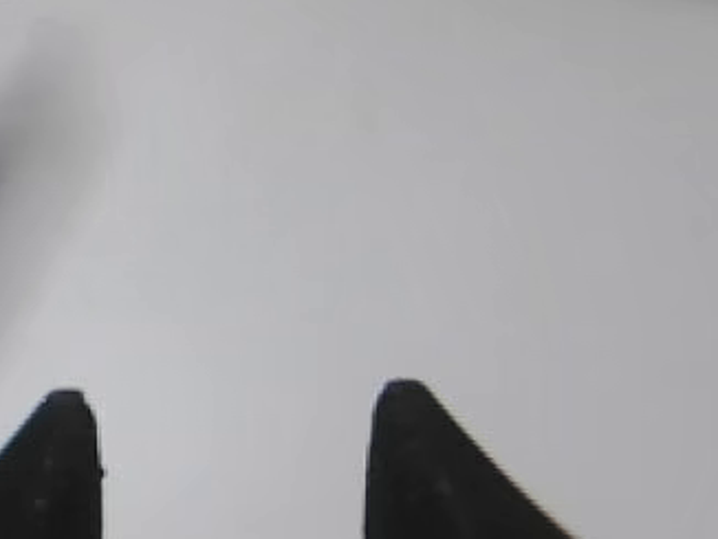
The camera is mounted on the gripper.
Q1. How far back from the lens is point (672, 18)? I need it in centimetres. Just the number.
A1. 46.4

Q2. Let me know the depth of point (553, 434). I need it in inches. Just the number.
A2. 14.0

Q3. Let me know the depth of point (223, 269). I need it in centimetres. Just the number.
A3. 37.6

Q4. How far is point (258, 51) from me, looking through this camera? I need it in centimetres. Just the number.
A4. 43.2

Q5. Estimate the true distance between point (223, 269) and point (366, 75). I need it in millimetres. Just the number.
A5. 107

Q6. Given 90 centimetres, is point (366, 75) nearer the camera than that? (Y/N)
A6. Y.

